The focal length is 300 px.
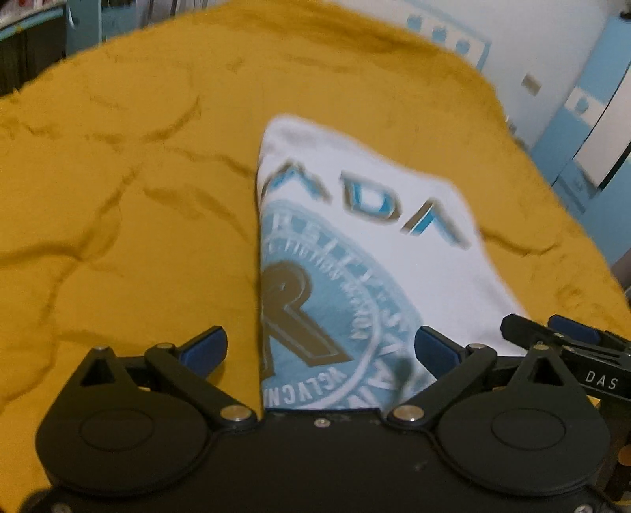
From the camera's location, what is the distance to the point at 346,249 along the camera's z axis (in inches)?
8.56

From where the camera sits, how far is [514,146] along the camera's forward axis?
3.170 ft

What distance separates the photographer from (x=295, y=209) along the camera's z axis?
0.23 meters

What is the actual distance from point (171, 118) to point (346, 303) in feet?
1.01

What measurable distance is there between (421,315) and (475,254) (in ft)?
0.40

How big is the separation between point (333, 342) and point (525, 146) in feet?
6.36

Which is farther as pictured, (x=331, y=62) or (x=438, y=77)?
(x=438, y=77)

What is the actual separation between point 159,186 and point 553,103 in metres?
2.48

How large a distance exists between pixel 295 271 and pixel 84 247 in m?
0.15

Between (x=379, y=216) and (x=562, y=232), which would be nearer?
(x=379, y=216)

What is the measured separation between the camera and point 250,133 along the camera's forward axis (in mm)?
333

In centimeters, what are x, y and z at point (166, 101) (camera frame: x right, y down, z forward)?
(-21.9, -21.7, 32.4)

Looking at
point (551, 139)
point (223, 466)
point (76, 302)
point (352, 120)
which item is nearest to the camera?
point (223, 466)

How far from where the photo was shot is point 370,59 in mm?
1036

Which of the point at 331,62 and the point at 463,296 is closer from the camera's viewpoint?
the point at 463,296

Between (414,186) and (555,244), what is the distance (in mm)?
352

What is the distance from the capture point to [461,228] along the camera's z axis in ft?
0.99

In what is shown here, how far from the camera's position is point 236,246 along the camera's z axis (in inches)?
8.58

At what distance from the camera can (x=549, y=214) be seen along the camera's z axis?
1.826 feet

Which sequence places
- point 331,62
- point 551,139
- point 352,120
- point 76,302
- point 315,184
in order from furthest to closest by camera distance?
point 551,139 > point 331,62 > point 352,120 > point 315,184 > point 76,302

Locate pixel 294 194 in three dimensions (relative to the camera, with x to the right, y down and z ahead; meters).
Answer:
(-0.025, -0.053, 0.242)

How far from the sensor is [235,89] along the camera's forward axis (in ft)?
1.35

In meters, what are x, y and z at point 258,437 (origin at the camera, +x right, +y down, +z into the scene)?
(-0.014, 0.039, 0.054)
